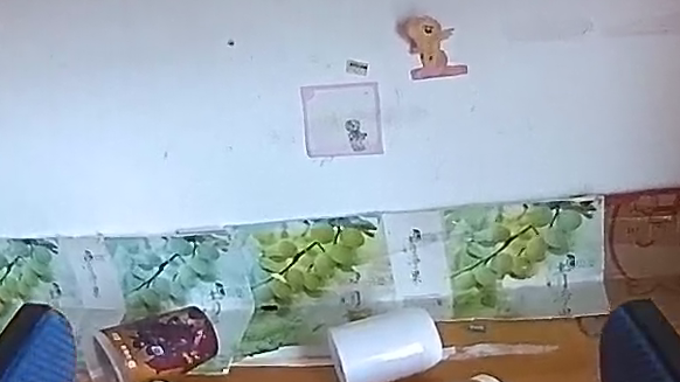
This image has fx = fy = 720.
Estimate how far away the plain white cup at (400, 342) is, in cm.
61.5
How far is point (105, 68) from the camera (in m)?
0.682
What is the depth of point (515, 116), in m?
0.640
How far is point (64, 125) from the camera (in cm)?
71.2
